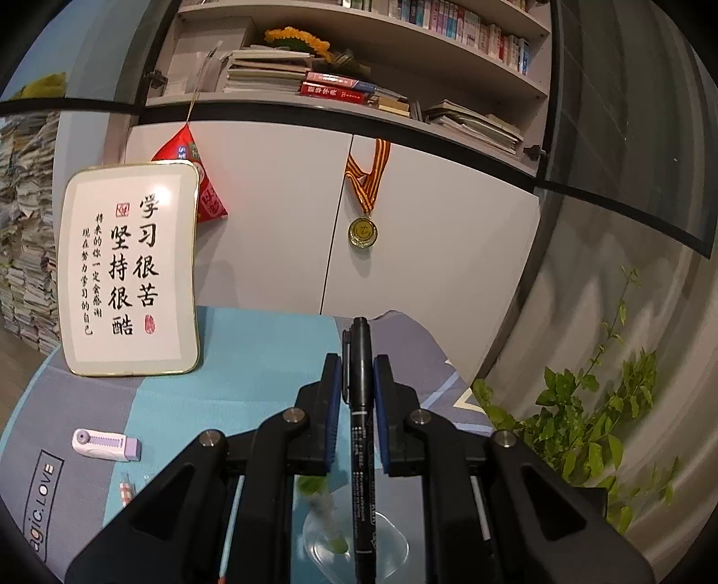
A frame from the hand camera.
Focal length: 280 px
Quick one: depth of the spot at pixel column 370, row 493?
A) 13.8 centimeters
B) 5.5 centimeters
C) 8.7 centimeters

C

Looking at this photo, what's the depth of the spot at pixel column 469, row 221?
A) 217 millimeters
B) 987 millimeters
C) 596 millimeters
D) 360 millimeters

C

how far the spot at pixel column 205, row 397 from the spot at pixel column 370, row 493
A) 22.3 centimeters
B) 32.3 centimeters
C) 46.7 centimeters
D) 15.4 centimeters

A

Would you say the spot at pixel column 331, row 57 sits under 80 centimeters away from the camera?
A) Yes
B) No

A

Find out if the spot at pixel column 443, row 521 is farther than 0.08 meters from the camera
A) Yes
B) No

B

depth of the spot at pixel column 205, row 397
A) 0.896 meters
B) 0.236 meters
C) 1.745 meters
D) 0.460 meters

B

